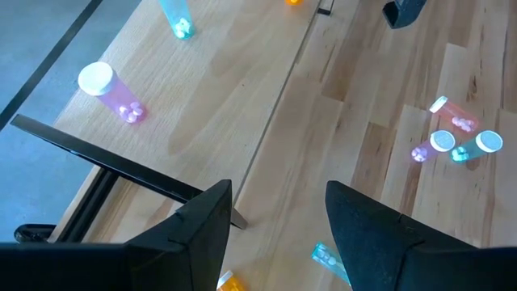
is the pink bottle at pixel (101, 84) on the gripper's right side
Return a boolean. False
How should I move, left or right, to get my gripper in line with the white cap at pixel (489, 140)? Right
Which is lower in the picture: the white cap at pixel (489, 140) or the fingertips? The fingertips
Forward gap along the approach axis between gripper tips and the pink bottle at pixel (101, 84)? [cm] 9.9 centimetres
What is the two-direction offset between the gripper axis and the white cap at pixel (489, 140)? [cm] Right by 26.4 centimetres / down by 4.2 centimetres
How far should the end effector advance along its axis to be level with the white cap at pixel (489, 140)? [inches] 7.9 inches
